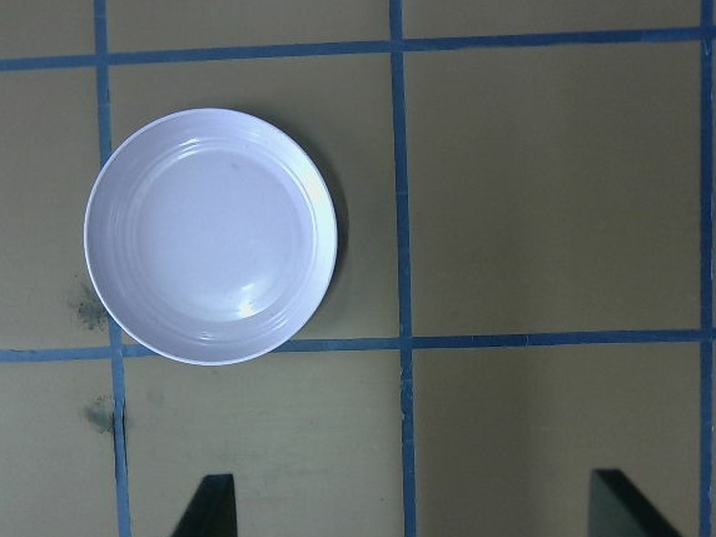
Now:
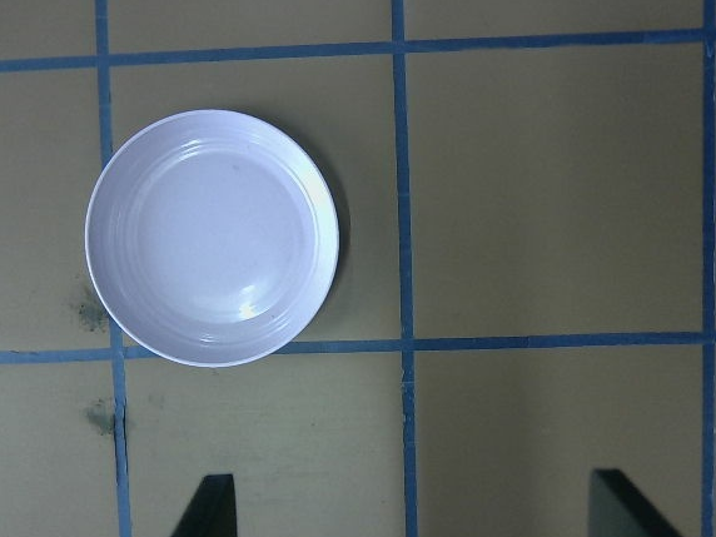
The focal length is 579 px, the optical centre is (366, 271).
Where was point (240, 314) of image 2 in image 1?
[240, 313]
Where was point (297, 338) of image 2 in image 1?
[295, 336]
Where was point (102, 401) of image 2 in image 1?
[101, 399]
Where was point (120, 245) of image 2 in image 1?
[119, 244]
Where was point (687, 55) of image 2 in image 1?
[685, 54]
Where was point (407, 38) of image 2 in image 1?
[405, 36]
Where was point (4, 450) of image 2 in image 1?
[3, 448]
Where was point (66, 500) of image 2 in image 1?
[66, 498]
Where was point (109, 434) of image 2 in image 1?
[108, 433]
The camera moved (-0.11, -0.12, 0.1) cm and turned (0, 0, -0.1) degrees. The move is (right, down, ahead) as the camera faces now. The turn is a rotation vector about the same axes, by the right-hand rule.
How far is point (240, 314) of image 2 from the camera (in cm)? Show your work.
Match in image 1: (240, 313)
Lens distortion: small
Without the rotation = (240, 313) rotated by (0, 0, 0.1) degrees = (240, 313)
Disparity in y = 313 - 314 = -1 px, too small to triangulate
Depth by eye ~ 47.6 cm
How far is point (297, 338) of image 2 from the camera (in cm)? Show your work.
Match in image 1: (295, 336)
Lens distortion: small
Without the rotation = (295, 336) rotated by (0, 0, 0.1) degrees = (295, 336)
Disparity in x = 295 - 297 = -2 px, too small to triangulate
Depth by eye ~ 47.8 cm
